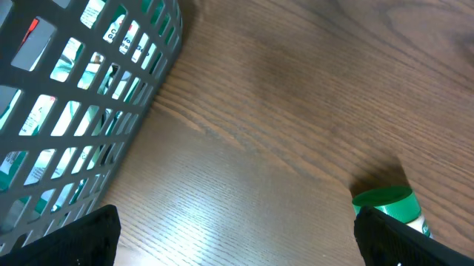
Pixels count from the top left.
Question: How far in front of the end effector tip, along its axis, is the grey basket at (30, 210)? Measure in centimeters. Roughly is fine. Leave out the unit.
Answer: 6

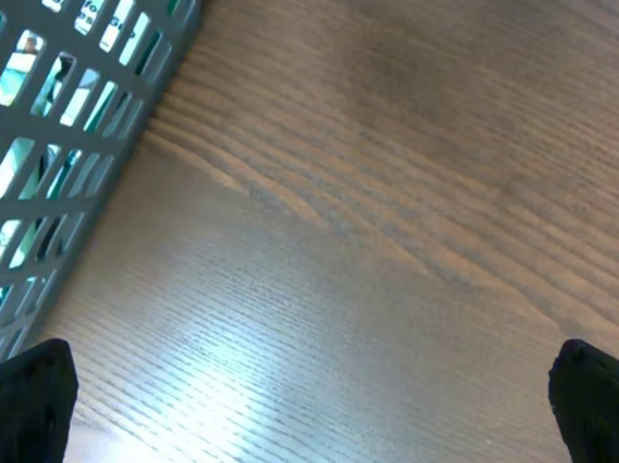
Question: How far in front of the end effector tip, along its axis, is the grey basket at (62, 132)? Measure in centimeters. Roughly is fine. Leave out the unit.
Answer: 14

